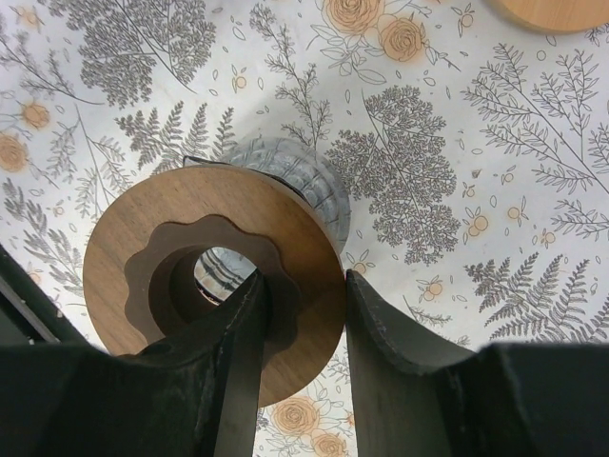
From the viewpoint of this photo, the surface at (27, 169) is 29.2 cm away.
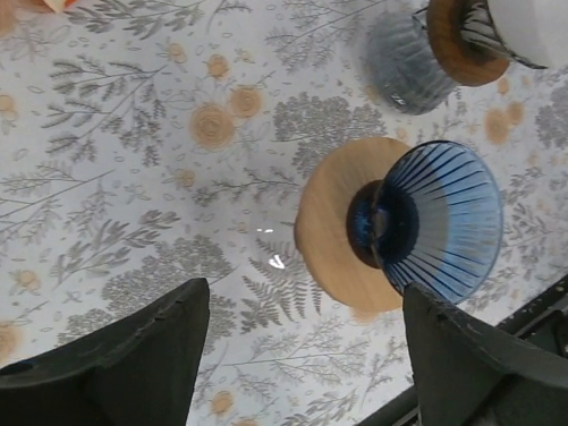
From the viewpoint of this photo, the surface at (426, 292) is 12.3 cm away.
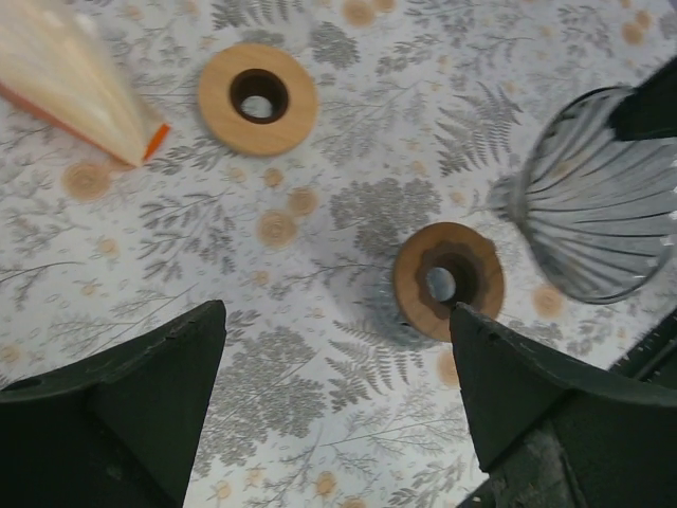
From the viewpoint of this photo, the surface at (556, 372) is 8.4 cm away.
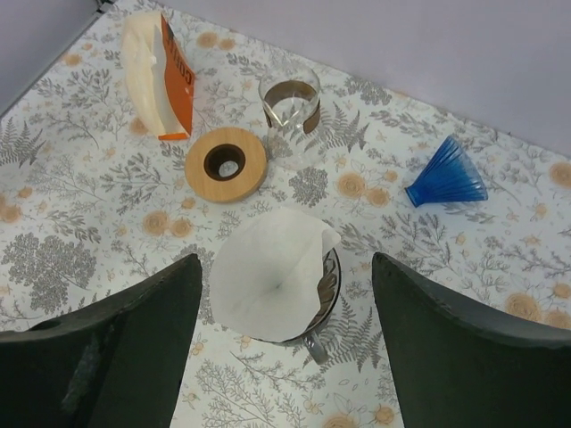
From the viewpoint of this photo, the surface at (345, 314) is 43.9 cm away.
